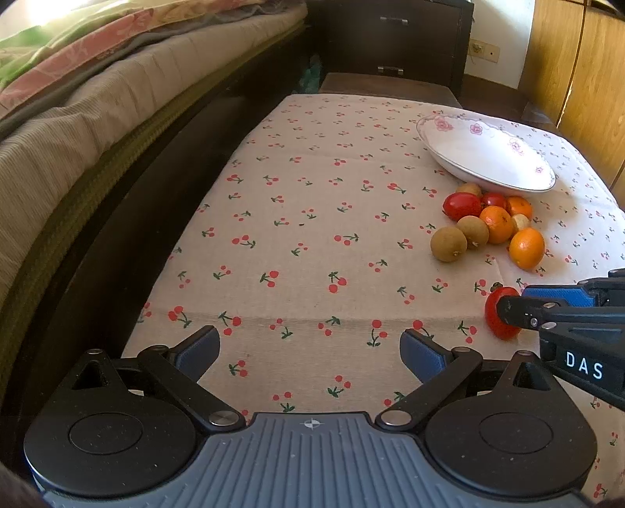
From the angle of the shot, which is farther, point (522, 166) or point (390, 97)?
point (390, 97)

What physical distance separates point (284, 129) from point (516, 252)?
0.309 m

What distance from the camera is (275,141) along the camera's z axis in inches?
13.09

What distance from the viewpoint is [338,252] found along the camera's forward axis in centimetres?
22.2

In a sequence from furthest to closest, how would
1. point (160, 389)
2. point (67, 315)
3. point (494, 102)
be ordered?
1. point (494, 102)
2. point (67, 315)
3. point (160, 389)

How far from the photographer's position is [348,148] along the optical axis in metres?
0.321

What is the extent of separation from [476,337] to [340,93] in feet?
1.530

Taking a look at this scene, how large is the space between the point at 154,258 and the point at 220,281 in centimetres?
7.6

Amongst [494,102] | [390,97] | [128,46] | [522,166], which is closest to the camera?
[128,46]

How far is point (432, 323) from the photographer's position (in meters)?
0.183

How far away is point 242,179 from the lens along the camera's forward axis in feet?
0.916

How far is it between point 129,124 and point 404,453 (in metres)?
0.265

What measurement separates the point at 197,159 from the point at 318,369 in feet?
0.807

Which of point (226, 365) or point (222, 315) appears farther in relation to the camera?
point (222, 315)

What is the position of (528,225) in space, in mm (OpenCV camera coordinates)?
(199, -35, 212)

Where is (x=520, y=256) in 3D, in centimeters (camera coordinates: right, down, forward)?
(17.3, -0.6, 19.7)

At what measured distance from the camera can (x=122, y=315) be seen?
18.9cm

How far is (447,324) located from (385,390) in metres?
0.064

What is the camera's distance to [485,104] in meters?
1.084

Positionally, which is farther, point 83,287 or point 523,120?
point 523,120

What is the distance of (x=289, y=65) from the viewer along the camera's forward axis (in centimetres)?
59.1

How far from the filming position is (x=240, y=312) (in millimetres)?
188

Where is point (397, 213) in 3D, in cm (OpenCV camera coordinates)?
(7.8, -4.5, 25.1)
